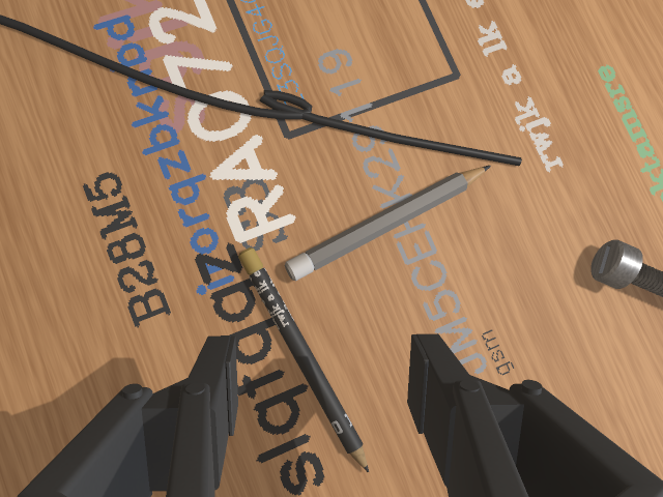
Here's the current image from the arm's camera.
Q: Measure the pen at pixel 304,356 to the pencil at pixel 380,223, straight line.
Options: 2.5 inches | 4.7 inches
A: 2.5 inches
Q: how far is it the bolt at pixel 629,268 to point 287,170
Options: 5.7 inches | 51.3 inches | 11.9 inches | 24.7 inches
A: 5.7 inches
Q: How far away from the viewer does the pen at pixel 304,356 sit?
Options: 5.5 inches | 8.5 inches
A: 8.5 inches
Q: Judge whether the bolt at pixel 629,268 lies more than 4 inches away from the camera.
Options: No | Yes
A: Yes
